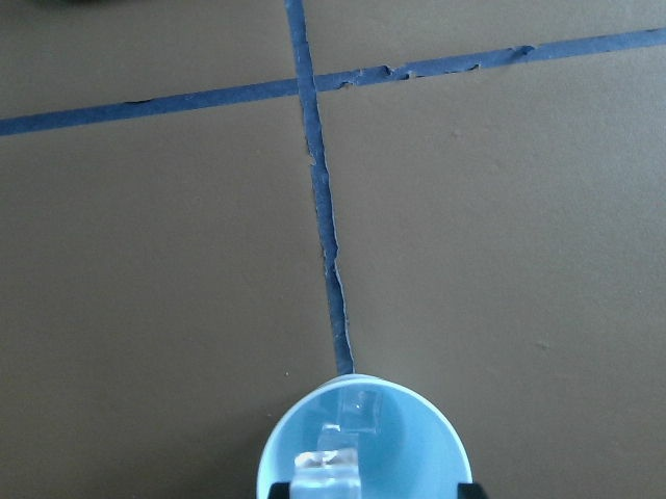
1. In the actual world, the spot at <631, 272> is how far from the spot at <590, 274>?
about 23 mm
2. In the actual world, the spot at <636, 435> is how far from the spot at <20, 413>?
about 329 mm
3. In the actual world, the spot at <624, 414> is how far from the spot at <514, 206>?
about 125 mm
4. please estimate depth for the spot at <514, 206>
about 268 mm
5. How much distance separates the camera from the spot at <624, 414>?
about 256 mm
